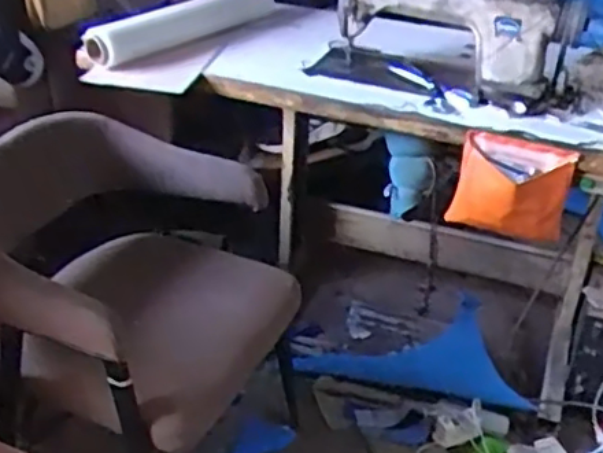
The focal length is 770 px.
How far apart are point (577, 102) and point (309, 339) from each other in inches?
36.02

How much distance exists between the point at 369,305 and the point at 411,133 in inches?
30.34

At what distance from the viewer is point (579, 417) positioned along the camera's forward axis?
5.929 ft

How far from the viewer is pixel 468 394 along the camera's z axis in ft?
6.060

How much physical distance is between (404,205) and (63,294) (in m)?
0.776

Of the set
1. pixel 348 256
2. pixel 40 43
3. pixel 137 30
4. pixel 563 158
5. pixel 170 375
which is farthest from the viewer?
pixel 348 256

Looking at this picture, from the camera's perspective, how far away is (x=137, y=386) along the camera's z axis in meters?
1.218

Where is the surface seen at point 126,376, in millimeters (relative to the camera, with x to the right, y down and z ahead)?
(-271, 233, 1180)

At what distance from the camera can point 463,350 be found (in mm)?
1898

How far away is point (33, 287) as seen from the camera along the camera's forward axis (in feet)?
3.804

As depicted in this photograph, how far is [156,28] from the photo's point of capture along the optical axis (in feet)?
5.262

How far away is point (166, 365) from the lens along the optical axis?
1.219m

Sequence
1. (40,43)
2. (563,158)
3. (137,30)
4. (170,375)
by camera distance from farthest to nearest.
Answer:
(40,43), (137,30), (563,158), (170,375)

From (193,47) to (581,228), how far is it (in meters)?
1.009

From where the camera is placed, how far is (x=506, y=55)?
60.00 inches

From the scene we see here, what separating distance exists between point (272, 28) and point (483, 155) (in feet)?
2.363

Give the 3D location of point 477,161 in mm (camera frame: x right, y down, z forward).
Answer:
(331, -122, 1449)

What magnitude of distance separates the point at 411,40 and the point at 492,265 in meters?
0.669

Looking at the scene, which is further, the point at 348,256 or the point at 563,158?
the point at 348,256

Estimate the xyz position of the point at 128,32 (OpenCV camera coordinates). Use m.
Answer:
(-0.369, -0.413, 1.620)

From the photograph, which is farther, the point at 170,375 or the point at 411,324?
the point at 411,324

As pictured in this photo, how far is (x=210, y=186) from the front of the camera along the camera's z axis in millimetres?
1617

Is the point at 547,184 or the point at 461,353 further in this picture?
the point at 461,353
